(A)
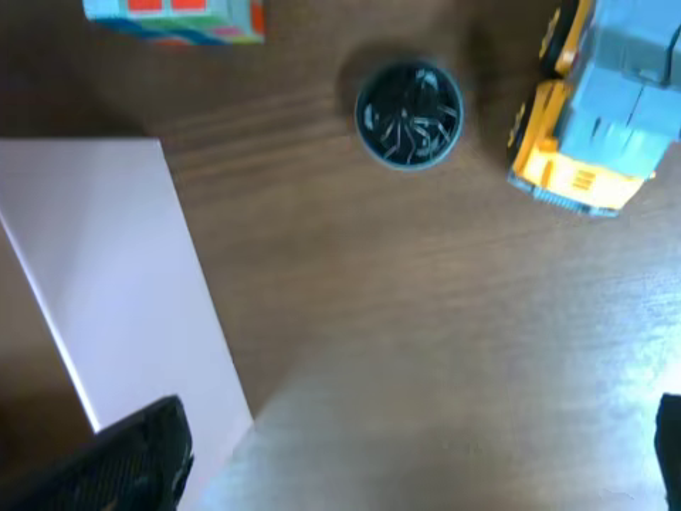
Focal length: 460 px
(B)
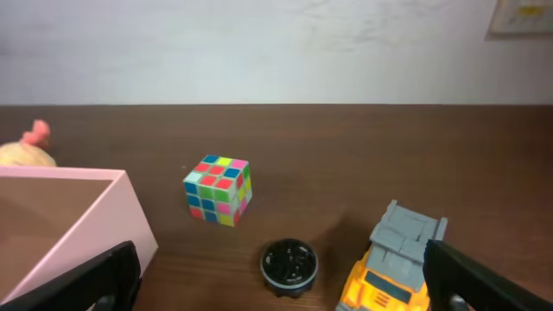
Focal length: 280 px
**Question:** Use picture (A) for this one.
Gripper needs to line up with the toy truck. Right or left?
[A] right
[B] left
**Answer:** [A]

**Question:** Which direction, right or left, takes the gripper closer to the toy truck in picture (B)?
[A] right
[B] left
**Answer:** [A]

